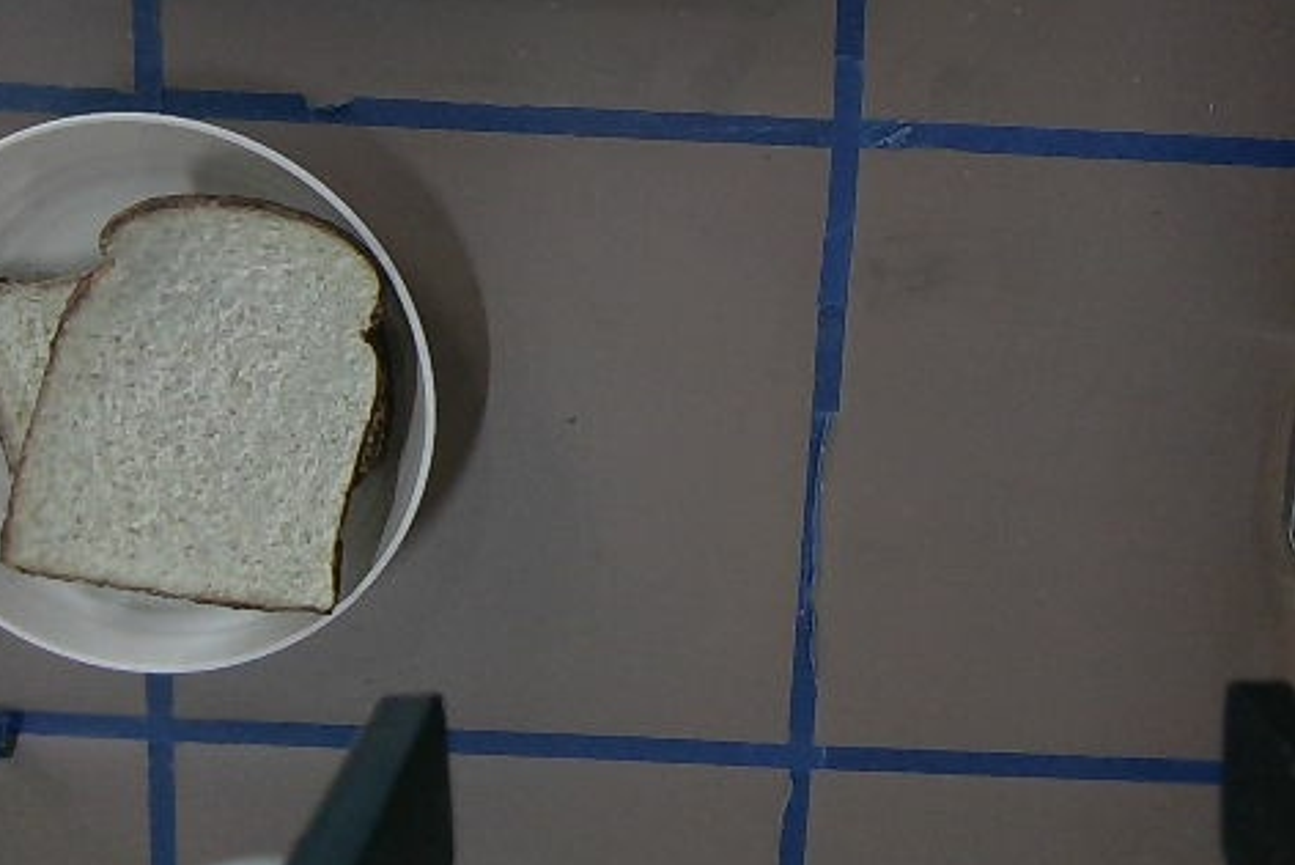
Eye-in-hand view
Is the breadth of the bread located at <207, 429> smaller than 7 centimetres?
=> no
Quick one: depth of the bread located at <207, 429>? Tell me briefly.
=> Estimated at 41.4 centimetres.
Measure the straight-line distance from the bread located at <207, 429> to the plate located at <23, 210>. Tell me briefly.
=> ~10.6 centimetres
